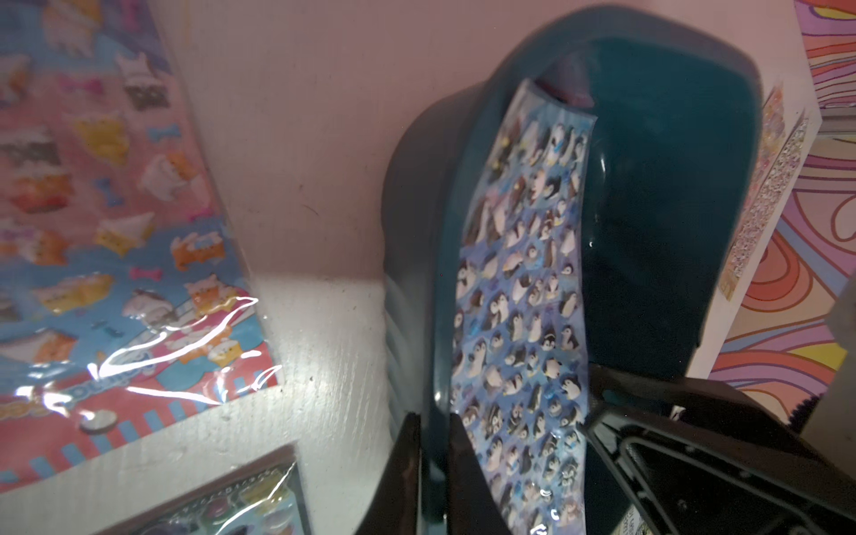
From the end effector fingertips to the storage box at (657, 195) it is 5.7 inches.
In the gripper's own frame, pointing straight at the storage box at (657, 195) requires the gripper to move up.
